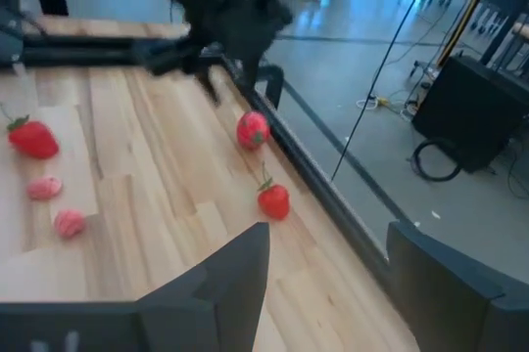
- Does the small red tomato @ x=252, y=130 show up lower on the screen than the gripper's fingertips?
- no
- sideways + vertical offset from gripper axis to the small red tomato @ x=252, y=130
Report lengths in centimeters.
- left by 8.2 centimeters, down by 4.0 centimeters
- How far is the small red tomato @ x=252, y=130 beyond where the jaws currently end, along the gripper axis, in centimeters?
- about 34.5 centimeters
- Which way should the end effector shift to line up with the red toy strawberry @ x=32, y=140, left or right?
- left
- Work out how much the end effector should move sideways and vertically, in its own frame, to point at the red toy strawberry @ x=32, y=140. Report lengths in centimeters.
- left by 31.4 centimeters, down by 2.9 centimeters
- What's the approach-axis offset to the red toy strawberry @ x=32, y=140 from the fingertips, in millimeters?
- about 249 millimeters
